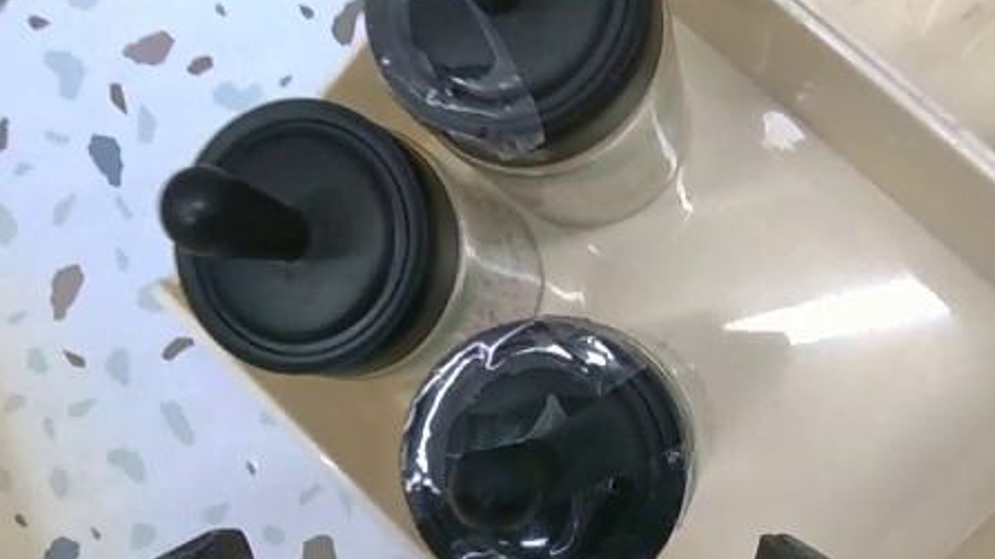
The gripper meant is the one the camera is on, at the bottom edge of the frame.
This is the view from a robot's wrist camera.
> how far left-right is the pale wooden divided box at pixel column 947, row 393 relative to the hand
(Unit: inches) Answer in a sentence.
The side-to-side move that centers the gripper on the pale wooden divided box at pixel column 947, row 393 is 5.2 in to the right.
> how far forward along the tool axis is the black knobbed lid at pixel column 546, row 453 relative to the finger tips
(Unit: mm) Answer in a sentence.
Along where the gripper points, the separation between its tips and the black knobbed lid at pixel column 546, row 453 is 22 mm.
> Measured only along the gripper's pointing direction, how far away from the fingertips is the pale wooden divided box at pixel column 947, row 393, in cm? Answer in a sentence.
In the pointing direction, the distance still to close between the jaws and the pale wooden divided box at pixel column 947, row 393 is 10.0 cm.
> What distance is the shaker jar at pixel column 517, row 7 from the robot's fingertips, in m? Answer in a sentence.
Right now, the shaker jar at pixel column 517, row 7 is 0.109 m from the gripper tips.
